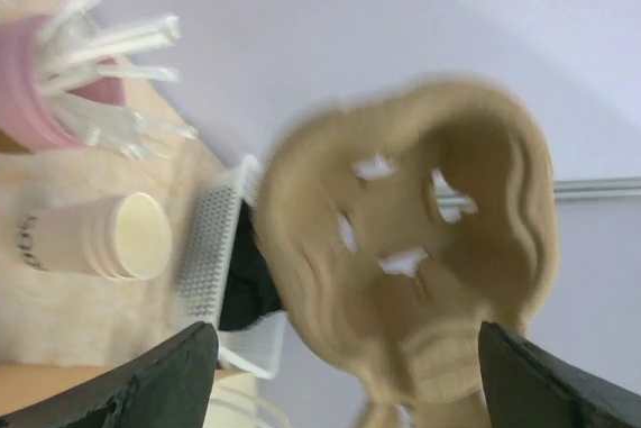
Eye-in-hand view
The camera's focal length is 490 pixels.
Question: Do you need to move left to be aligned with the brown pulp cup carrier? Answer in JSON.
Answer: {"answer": false}

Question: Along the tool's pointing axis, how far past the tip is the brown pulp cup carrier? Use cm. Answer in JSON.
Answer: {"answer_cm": 2.5}

